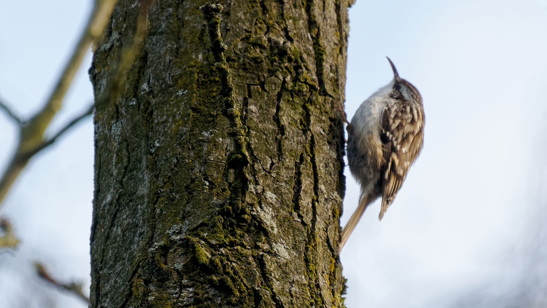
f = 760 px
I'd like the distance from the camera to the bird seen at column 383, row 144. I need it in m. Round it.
0.43 m.
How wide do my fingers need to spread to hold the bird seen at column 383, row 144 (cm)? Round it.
4 cm.
